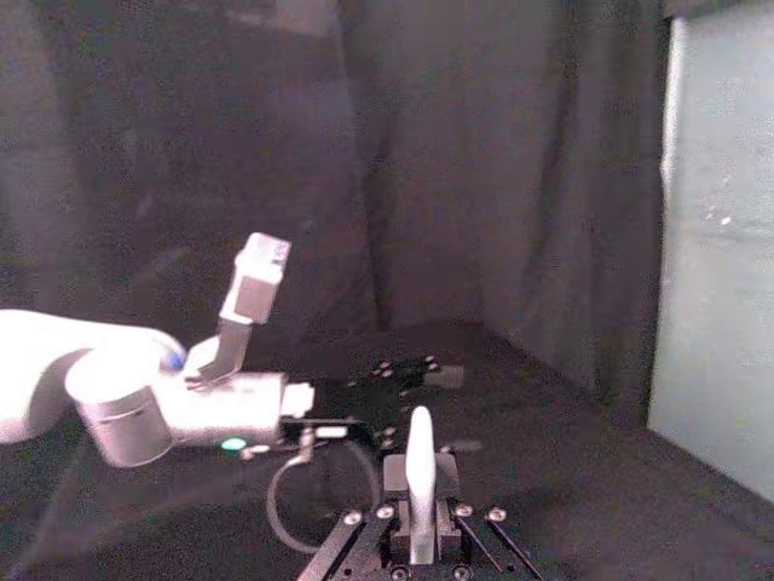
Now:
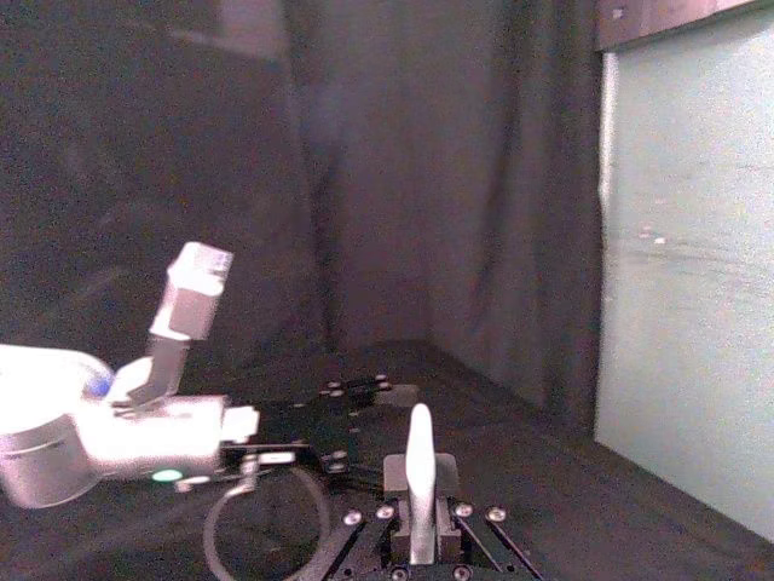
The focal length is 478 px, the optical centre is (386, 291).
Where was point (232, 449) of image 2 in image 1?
[291, 423]
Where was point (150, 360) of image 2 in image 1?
[218, 340]
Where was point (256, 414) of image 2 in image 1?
[312, 391]
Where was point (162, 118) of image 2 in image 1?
[223, 105]
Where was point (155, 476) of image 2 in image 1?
[223, 444]
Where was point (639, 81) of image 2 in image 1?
[707, 50]
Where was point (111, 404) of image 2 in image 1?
[185, 379]
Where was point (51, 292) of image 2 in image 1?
[126, 271]
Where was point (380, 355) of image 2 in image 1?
[430, 335]
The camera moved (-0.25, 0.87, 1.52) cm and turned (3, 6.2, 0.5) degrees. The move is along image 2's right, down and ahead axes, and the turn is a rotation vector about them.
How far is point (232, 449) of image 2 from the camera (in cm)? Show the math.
Same point in image 1: (291, 423)
Lens distortion: small
With the camera's turn undone = (291, 423) rotated by (-3, -6.2, -0.5) degrees = (235, 456)
Parallax in y = 456 - 449 = 7 px, too small to triangulate
Estimated depth ~ 33.4 cm
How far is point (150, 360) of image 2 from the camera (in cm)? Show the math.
Same point in image 1: (218, 340)
Lens distortion: small
With the camera's turn undone = (218, 340) rotated by (-3, -6.2, -0.5) degrees = (156, 370)
Parallax in y = 370 - 360 = 10 px
Pixels from centre = 370 - 291 = 79 px
Depth = (focal length * move down - pixels from centre * move ahead) / parallax = (478 * 0.87 - 79 * 1.52) / 10 = (415.86 - 120.08) / 10 = 295.78 / 10 = 29.6 cm
